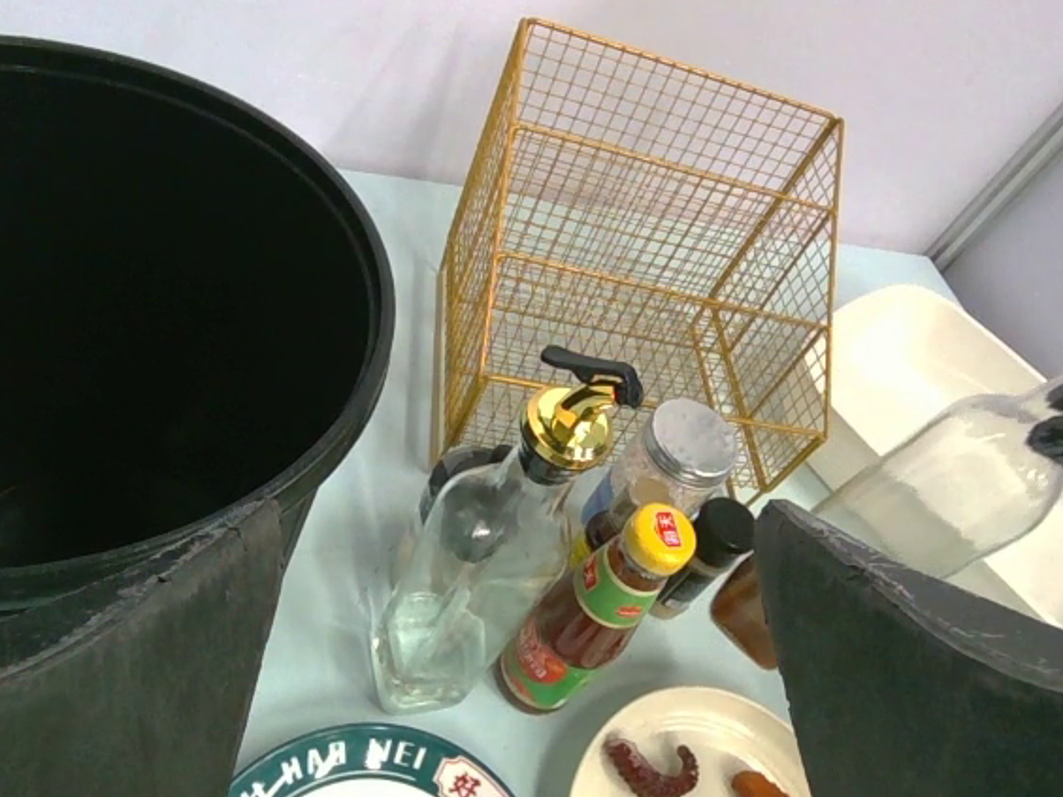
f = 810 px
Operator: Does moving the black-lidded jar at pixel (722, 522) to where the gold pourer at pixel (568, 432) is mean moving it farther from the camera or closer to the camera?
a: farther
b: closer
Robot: b
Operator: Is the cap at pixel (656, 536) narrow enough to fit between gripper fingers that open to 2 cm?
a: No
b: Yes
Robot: a
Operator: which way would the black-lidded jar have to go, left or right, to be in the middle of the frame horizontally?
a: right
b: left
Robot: b
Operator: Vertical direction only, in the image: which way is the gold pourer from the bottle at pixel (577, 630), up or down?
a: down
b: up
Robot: b
